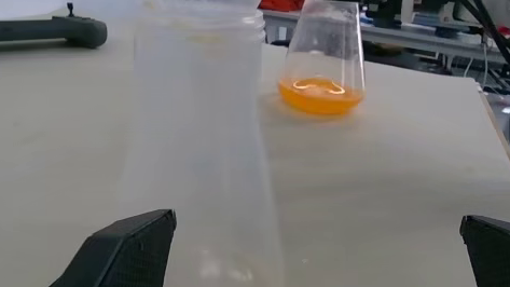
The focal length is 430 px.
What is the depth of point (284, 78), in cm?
49.5
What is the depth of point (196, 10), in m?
0.129
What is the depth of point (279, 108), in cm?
46.8
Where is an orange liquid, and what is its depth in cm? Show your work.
Pixel: (318, 96)
Edge pixels: (280, 96), (362, 96)
Size in pixels = 362 - 280 = 82 px
Actual size ≈ 9.1 cm
Distance from the camera = focal length × actual size / size in pixels = 430 × 9.1 / 82 = 47.7 cm
